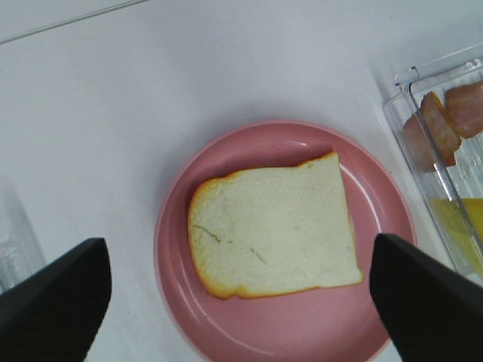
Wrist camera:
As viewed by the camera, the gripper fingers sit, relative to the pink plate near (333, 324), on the left.
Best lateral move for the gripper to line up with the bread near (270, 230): right.
